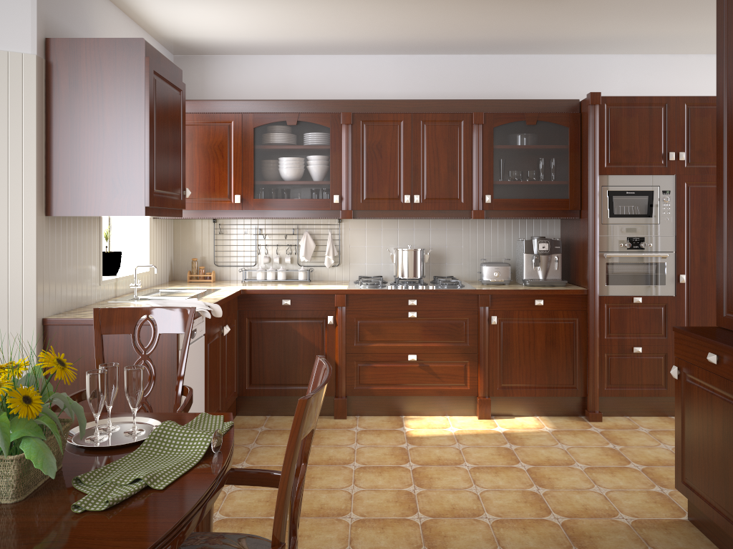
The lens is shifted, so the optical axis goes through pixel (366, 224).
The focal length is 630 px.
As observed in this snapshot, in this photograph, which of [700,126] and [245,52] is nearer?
[700,126]

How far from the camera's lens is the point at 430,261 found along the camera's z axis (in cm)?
457

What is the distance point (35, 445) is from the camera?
1.06 metres

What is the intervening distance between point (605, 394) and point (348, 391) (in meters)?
1.62

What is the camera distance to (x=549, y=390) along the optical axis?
3979mm

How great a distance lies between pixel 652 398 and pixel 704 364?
1803mm

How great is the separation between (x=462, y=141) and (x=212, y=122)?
163 cm

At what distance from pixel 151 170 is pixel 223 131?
137 centimetres

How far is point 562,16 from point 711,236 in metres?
1.67

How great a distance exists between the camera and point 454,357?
13.1 ft

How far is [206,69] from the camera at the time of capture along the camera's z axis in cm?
458

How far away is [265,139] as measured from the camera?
411cm

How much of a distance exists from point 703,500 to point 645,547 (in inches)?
11.1

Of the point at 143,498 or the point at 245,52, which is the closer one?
the point at 143,498

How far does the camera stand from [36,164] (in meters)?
2.70

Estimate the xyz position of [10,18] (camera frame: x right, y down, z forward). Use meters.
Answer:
(-1.49, -0.86, 2.65)

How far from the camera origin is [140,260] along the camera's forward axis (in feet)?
13.3

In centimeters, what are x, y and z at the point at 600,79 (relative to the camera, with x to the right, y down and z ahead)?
(168, -104, 456)

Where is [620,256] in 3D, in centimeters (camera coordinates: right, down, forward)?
(159, 20, 396)

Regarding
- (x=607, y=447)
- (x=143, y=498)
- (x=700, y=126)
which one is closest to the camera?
(x=143, y=498)

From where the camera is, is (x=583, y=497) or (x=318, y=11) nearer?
(x=583, y=497)

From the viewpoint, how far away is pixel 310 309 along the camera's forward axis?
3991mm

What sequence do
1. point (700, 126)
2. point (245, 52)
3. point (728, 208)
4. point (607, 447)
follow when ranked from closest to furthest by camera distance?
point (728, 208) < point (607, 447) < point (700, 126) < point (245, 52)
